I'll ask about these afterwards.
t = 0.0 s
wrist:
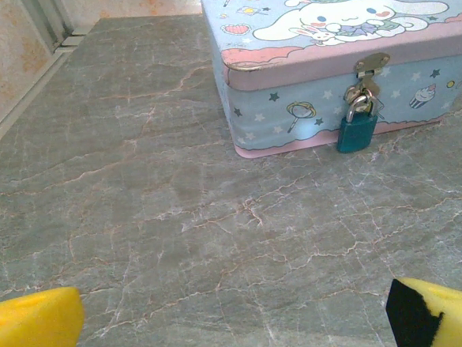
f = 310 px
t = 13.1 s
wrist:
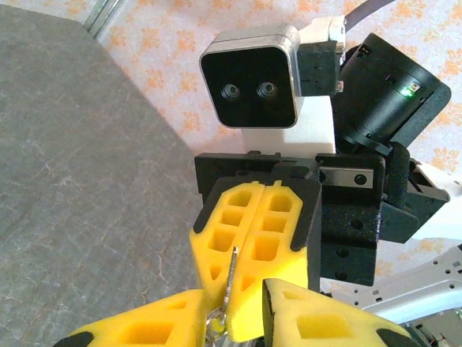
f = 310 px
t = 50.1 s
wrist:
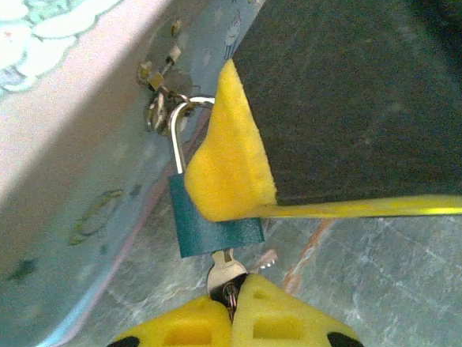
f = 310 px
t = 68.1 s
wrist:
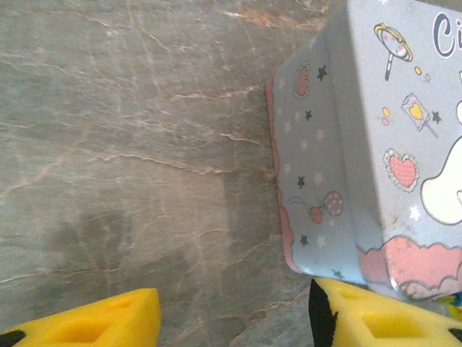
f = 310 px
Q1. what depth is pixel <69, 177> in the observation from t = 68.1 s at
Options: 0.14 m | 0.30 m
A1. 0.14 m

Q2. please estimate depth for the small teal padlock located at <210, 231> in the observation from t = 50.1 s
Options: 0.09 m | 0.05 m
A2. 0.09 m

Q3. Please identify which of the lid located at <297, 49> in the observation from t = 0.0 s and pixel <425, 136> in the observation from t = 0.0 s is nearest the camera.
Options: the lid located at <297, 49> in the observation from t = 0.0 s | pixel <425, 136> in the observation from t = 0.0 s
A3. the lid located at <297, 49> in the observation from t = 0.0 s

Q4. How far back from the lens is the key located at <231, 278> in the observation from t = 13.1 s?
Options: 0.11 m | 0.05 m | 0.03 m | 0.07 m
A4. 0.11 m

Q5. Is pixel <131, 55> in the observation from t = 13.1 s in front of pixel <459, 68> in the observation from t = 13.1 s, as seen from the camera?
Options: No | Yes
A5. No

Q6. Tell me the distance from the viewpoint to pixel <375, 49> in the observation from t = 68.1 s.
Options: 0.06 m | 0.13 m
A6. 0.13 m

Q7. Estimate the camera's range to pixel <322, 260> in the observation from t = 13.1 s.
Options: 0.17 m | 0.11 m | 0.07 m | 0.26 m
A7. 0.17 m

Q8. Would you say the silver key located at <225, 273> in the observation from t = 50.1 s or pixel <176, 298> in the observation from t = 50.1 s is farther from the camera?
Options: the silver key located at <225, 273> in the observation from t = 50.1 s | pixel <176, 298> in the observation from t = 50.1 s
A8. pixel <176, 298> in the observation from t = 50.1 s

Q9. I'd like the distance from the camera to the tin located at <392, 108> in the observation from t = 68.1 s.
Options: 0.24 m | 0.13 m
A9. 0.13 m

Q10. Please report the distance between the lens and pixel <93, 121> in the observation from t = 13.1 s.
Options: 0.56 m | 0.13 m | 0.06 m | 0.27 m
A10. 0.56 m

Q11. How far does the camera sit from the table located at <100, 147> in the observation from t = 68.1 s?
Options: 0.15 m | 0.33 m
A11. 0.15 m

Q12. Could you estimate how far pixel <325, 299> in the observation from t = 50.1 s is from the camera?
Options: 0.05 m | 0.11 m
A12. 0.11 m

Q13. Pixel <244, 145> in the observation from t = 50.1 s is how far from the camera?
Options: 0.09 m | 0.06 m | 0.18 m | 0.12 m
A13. 0.06 m

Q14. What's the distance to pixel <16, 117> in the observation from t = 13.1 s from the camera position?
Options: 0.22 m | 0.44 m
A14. 0.44 m

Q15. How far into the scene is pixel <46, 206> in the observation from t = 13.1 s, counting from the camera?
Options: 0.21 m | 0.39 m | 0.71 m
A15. 0.39 m

